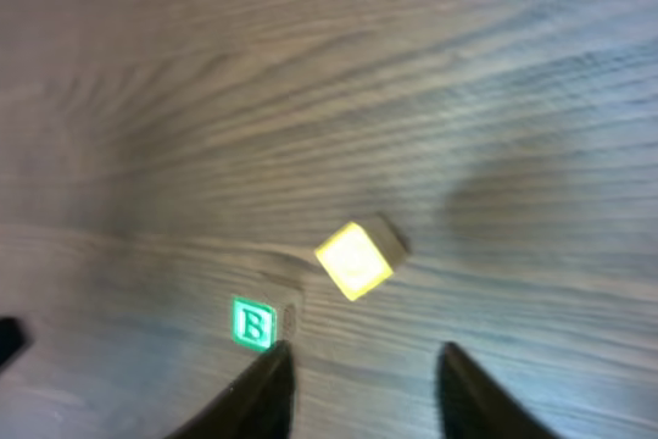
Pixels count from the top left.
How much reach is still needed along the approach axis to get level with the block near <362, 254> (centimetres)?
That'd be 9.7 cm.
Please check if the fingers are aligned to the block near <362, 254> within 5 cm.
yes
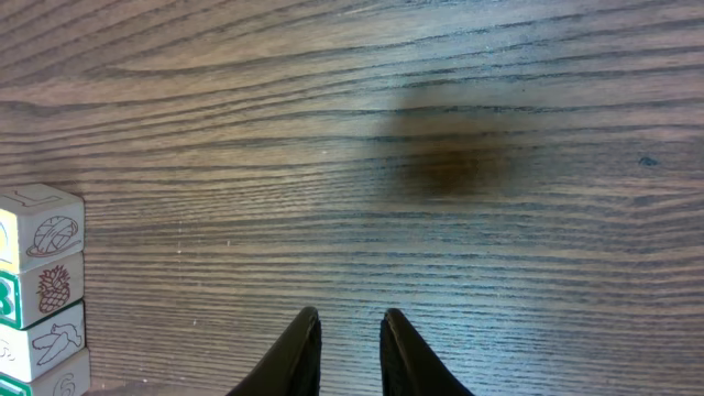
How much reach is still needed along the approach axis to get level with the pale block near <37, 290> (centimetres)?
That'd be 6.1 cm.
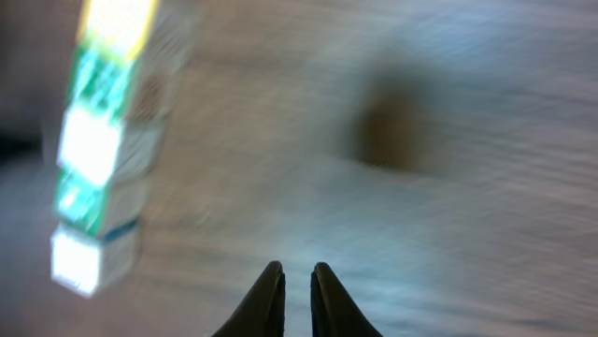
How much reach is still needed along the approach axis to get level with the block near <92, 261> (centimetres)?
That'd be 5.3 cm.
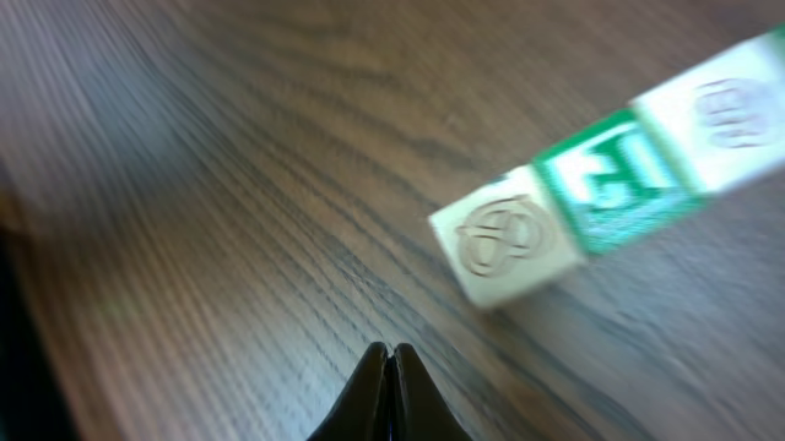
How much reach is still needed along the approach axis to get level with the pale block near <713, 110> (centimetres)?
That'd be 2.5 cm.
